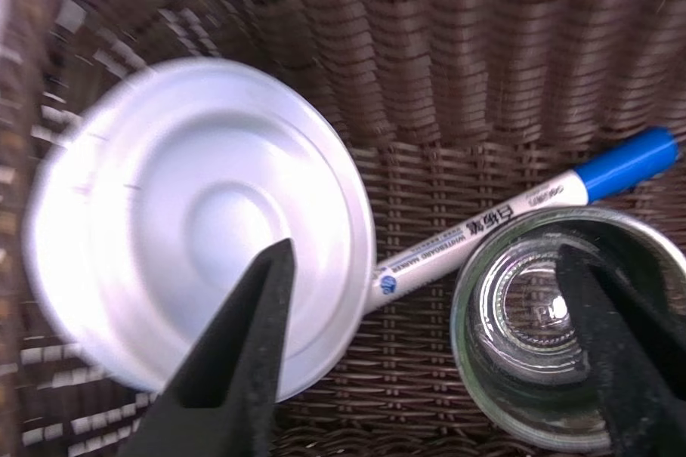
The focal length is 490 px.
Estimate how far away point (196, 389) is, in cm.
8.7
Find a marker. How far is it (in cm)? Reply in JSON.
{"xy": [454, 246], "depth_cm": 20.5}
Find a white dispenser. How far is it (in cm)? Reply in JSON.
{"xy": [199, 226], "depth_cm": 15.5}
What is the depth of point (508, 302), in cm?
21.0
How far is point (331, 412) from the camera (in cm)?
21.7
